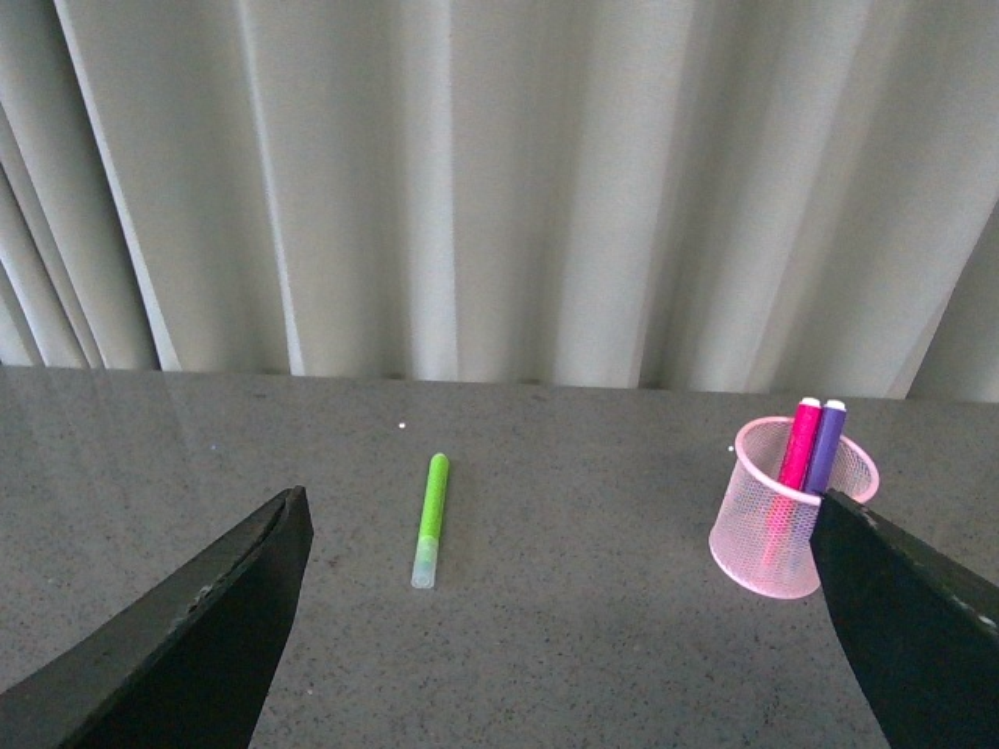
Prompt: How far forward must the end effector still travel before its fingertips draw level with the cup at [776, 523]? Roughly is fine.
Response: That'd be 0.22 metres.

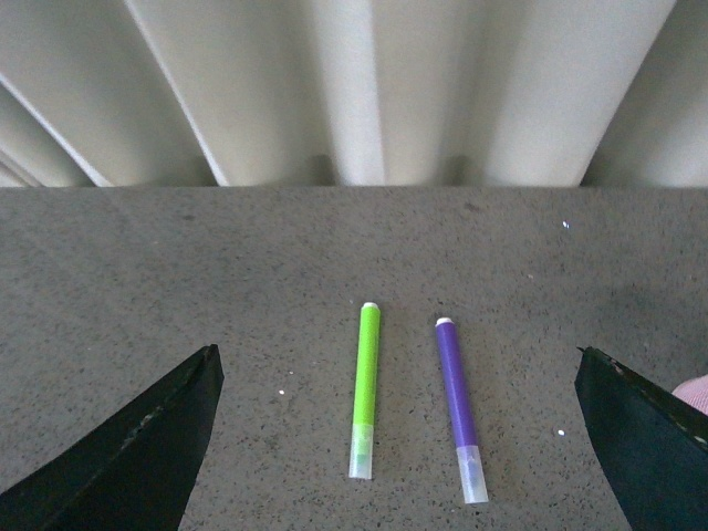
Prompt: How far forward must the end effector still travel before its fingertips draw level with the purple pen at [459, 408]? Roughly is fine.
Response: That'd be 0.15 metres.

